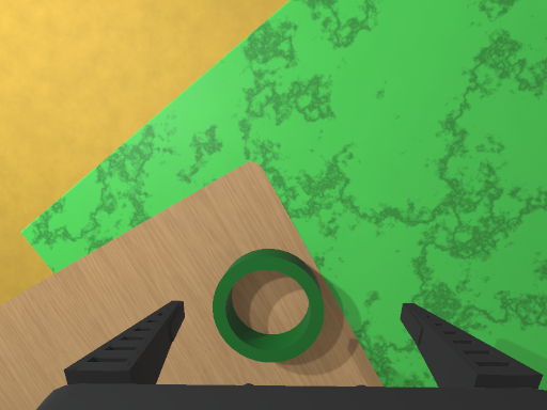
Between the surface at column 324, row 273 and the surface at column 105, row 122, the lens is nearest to the surface at column 324, row 273.
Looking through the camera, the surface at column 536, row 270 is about 237 millimeters away.
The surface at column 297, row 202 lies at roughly 247 millimeters from the camera.
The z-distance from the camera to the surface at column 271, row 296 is 259 millimeters.
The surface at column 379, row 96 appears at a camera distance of 230 millimeters.
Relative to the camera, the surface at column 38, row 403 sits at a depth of 297 millimeters.
